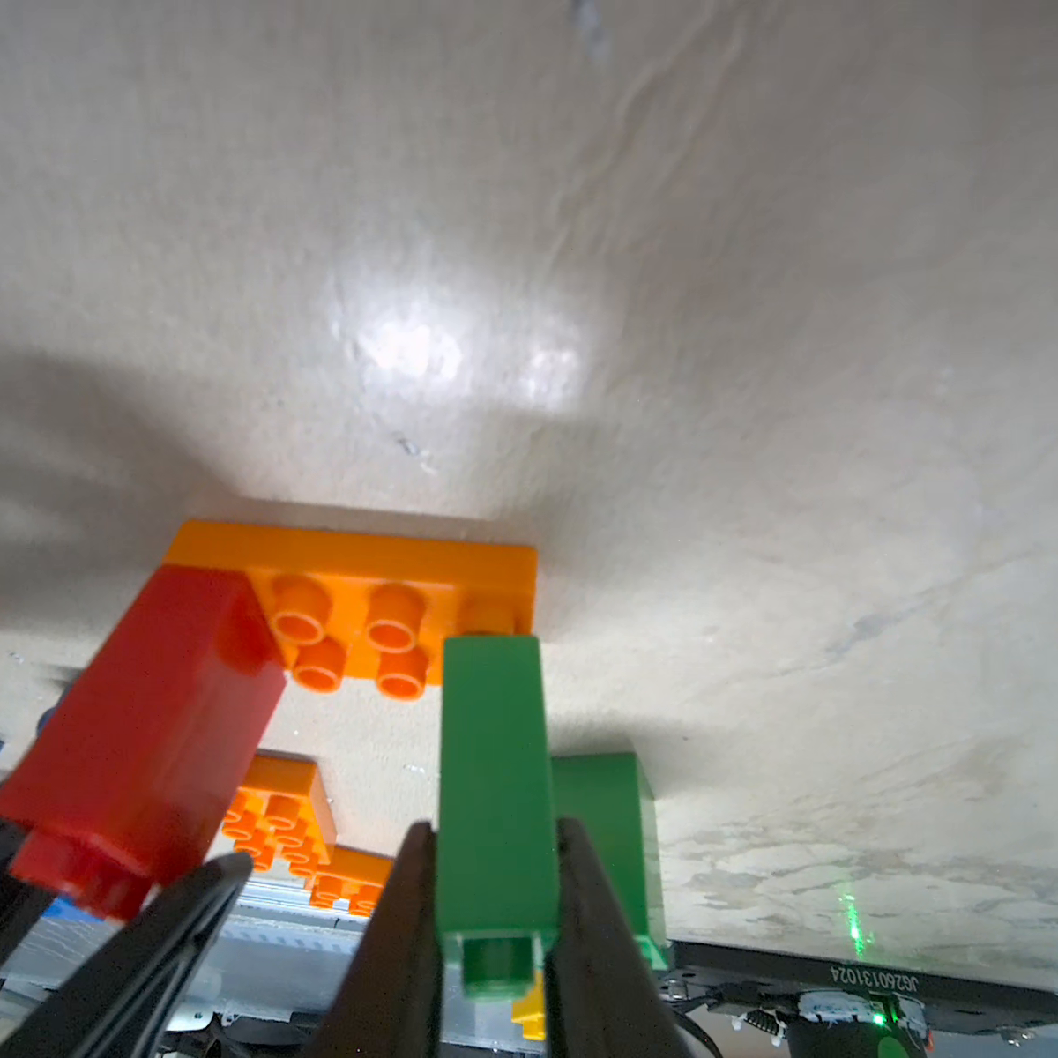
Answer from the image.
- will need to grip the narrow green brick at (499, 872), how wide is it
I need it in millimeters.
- ~15 mm
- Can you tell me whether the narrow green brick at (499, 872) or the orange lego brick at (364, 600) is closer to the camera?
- The narrow green brick
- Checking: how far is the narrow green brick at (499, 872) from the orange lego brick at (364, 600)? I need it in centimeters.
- ~4.6 cm
